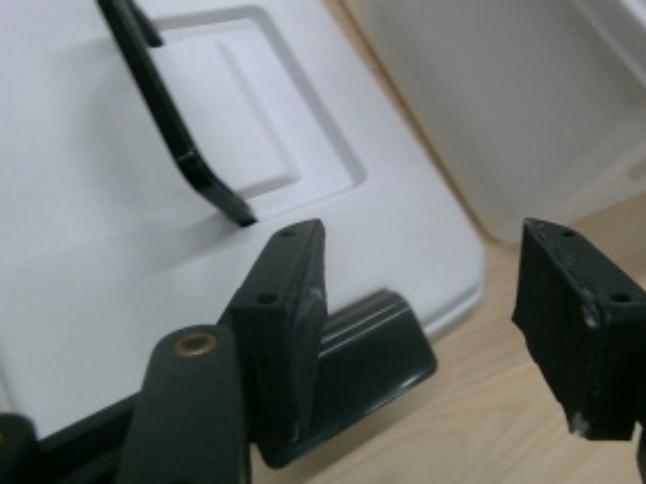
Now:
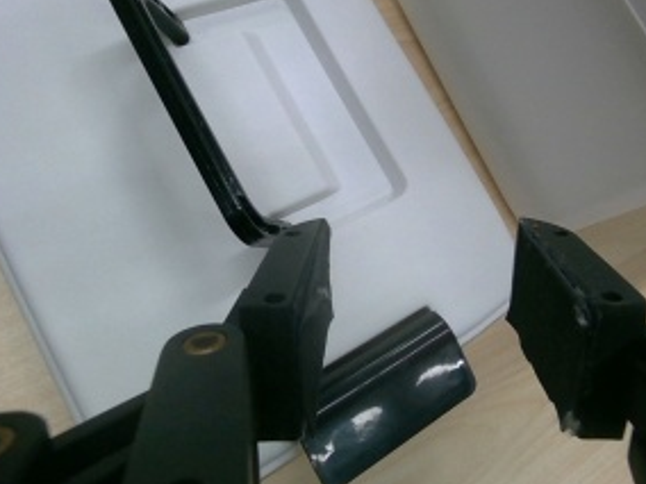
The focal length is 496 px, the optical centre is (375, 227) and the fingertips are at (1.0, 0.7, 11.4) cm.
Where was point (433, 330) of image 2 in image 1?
[391, 306]
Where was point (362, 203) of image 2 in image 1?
[324, 192]
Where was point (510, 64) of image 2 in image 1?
[464, 65]
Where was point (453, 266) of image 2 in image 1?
[416, 254]
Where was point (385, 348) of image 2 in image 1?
[338, 322]
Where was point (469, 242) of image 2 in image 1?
[432, 231]
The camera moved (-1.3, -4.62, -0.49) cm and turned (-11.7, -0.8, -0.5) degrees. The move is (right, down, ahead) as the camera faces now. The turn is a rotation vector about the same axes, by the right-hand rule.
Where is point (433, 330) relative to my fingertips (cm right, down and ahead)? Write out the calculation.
Same point in image 1: (391, 306)
Lens distortion: small
Without the rotation = (391, 306) rotated by (11.7, 0.8, 0.5) degrees = (397, 204)
Shift in y = 204 − 330 = -126 px
Pixels from centre = 204 − 227 = -23 px
Depth = (focal length × move down − pixels from centre × move ahead) ÷ shift = (496 × (-4.62) − (-23) × (-0.49)) ÷ (-126) = (-2291.52 − 11.27) ÷ (-126) = -2302.79 ÷ (-126) = 18.3 cm
Right of the camera = (x − centre x) × depth ÷ focal length = (433 − 375) × 18.3 ÷ 496 = 2.1 cm
Down from the camera = (y − centre y) × depth ÷ focal length = (330 − 227) × 18.3 ÷ 496 = 3.8 cm
Offset = (right, down, depth) − fingertips = (2.1, 3.8, 18.3) − (1.0, 0.7, 11.4) = (1.1, 3.1, 6.9) cm
If I closed now, would that point be between the fingertips? no
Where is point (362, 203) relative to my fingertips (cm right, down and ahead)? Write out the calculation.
Same point in image 1: (324, 192)
Lens distortion: small
Without the rotation = (324, 192) rotated by (11.7, 0.8, 0.5) degrees = (330, 87)
Shift in y = 87 − 203 = -116 px
Pixels from centre = 87 − 227 = -140 px
Depth = (focal length × move down − pixels from centre × move ahead) ÷ shift = (496 × (-4.62) − (-140) × (-0.49)) ÷ (-116) = (-2291.52 − 68.6) ÷ (-116) = -2360.12 ÷ (-116) = 20.3 cm
Right of the camera = (x − centre x) × depth ÷ focal length = (362 − 375) × 20.3 ÷ 496 = -0.5 cm
Down from the camera = (y − centre y) × depth ÷ focal length = (203 − 227) × 20.3 ÷ 496 = -1.0 cm
Offset = (right, down, depth) − fingertips = (-0.5, -1.0, 20.3) − (1.0, 0.7, 11.4) = (-1.5, -1.7, 8.9) cm
If I closed now, would that point be between the fingertips? no
